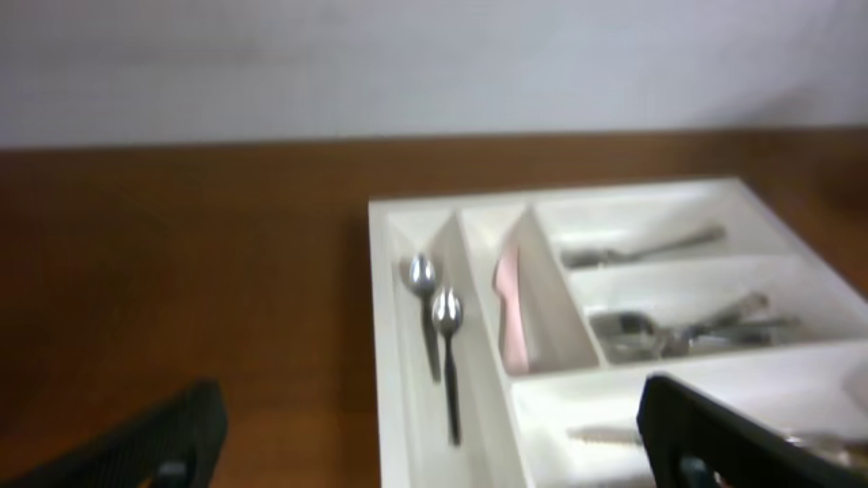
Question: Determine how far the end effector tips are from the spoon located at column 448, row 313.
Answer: ~30.7 centimeters.

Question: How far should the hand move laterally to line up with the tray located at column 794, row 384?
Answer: Right by 30.6 centimeters.

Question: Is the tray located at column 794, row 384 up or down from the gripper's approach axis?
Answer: Down.

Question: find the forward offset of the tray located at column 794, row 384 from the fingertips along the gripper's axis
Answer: ~21.2 centimeters.

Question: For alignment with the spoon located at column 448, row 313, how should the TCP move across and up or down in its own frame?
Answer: Right by 1.2 centimeters, down by 16.0 centimeters.

